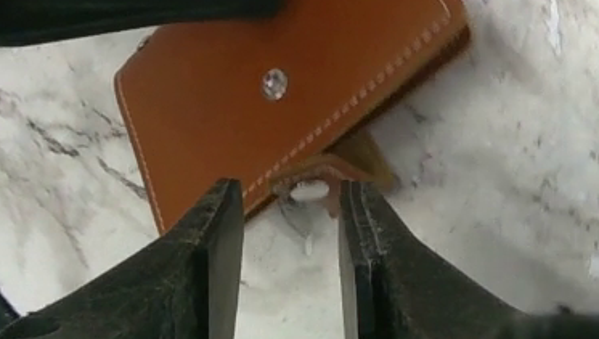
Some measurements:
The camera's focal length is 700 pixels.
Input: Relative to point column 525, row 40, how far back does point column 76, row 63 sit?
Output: Just about 8.3 cm.
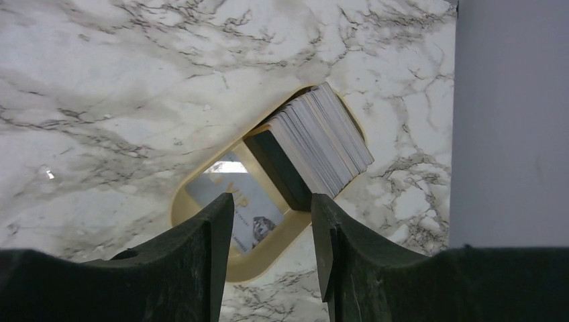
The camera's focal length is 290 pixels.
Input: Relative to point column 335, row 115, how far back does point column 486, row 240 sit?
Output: Just about 12.9 cm.
